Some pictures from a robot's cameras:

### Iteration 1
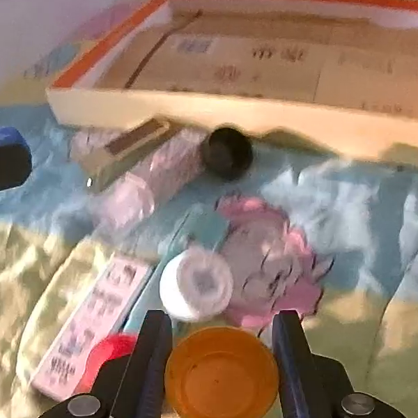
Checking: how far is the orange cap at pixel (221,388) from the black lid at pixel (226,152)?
The distance is about 0.161 m.

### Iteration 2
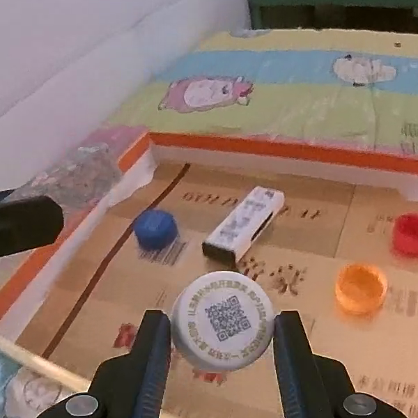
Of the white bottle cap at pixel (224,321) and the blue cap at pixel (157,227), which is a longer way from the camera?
The blue cap is deeper.
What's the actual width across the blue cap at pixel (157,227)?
Around 0.029 m, I'd say.
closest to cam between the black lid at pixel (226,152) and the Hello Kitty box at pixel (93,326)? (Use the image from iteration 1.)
Looks like the Hello Kitty box.
